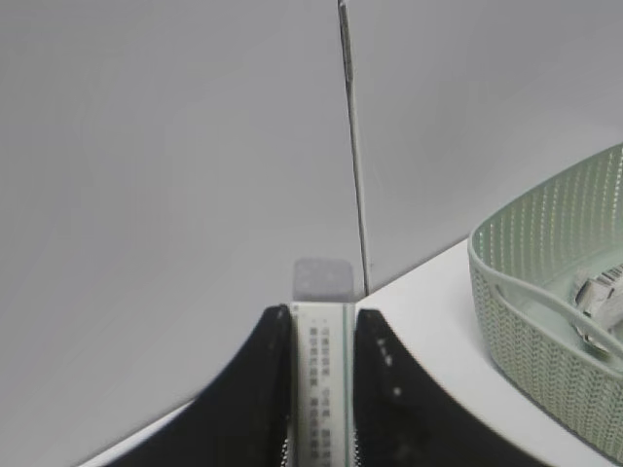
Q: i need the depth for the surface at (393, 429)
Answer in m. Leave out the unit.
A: 0.069
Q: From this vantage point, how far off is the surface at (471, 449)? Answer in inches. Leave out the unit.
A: 2.5
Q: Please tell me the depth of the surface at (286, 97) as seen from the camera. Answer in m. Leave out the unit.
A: 0.274
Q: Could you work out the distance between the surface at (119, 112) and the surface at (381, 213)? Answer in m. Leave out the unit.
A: 0.198
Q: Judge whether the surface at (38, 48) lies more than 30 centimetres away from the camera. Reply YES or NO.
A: NO.
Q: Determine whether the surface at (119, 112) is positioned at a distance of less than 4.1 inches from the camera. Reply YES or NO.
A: NO.
